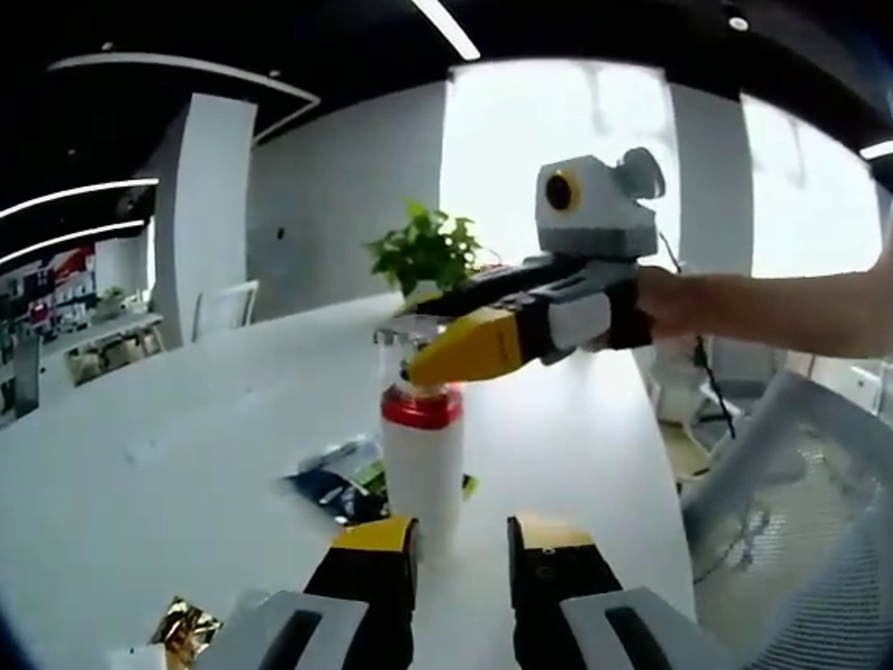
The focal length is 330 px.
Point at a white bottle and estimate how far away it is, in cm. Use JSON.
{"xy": [423, 417], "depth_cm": 15.9}
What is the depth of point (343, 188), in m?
2.310
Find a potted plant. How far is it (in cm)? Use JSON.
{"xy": [429, 252], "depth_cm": 91.1}
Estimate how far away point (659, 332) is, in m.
0.194
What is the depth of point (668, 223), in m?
1.713
